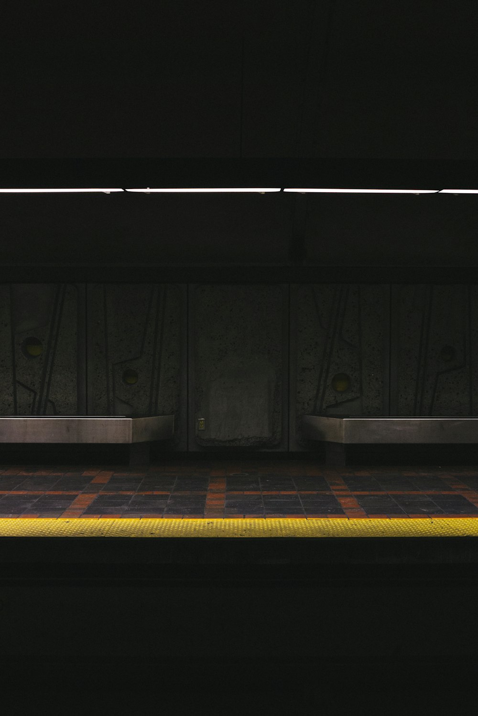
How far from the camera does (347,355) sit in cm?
682

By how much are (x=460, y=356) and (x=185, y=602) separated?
4718mm

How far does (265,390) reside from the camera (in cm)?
680

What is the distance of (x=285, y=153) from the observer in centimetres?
516

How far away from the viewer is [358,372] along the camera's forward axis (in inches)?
269

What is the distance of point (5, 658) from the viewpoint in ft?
11.5

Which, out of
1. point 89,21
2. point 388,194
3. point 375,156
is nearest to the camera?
point 89,21

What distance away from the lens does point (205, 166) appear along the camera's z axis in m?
3.54

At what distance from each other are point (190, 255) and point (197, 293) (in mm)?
469

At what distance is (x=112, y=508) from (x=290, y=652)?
1.72 m

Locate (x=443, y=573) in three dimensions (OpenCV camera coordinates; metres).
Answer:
(1.33, 1.41, 3.60)

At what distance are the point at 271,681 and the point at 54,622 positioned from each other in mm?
1445

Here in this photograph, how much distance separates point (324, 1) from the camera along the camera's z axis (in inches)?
158

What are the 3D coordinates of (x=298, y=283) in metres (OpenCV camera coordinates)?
(0.74, -0.92, 6.80)

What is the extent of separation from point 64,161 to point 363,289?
13.8ft

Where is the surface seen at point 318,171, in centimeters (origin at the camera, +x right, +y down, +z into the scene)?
(51, -119, 354)

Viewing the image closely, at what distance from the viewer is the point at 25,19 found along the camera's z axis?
4.32 metres

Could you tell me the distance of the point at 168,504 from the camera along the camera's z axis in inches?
179

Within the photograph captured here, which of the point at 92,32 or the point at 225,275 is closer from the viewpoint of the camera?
the point at 92,32

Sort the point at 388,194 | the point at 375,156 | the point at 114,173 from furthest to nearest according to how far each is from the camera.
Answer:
1. the point at 388,194
2. the point at 375,156
3. the point at 114,173

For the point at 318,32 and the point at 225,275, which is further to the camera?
the point at 225,275

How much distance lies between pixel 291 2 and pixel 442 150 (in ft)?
6.13
